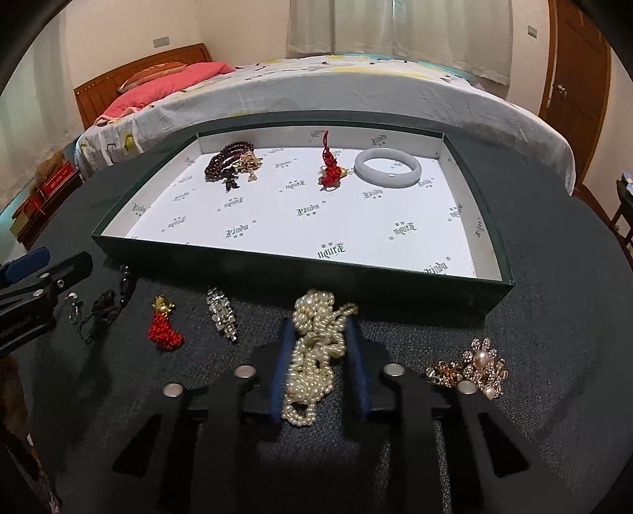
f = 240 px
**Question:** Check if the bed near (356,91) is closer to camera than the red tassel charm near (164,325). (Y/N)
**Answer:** N

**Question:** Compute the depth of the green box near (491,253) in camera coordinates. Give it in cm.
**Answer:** about 12.6 centimeters

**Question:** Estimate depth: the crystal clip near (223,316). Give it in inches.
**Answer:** about 5.1 inches

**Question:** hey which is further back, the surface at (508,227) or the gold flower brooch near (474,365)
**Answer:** the surface at (508,227)

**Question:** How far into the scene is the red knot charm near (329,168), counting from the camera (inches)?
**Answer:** about 8.4 inches

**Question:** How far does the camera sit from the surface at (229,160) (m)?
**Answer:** about 0.249 meters

